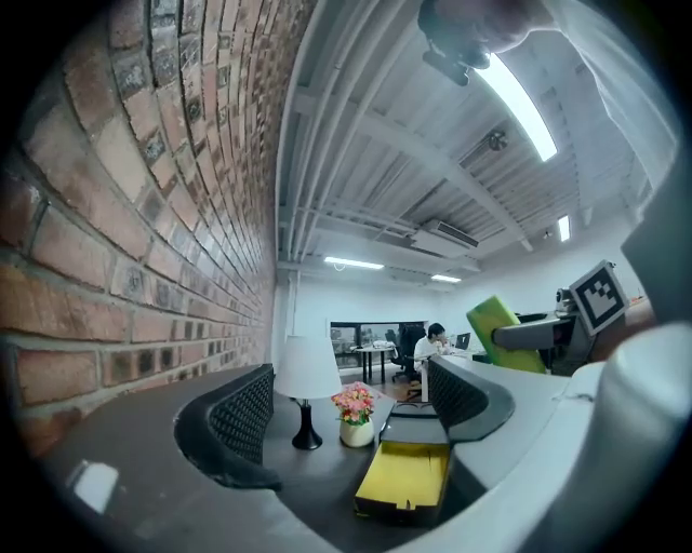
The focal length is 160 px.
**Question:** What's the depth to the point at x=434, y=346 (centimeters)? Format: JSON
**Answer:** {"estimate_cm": 190.0}

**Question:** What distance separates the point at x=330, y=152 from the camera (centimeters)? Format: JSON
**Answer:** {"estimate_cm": 136.4}

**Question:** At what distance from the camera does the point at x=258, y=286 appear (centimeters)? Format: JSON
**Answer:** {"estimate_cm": 138.4}

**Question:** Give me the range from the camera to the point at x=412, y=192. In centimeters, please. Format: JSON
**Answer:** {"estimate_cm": 209.1}

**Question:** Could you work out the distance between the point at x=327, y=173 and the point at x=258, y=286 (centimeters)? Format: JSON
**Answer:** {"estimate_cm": 138.5}

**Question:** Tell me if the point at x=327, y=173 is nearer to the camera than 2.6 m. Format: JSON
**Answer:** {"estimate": true}

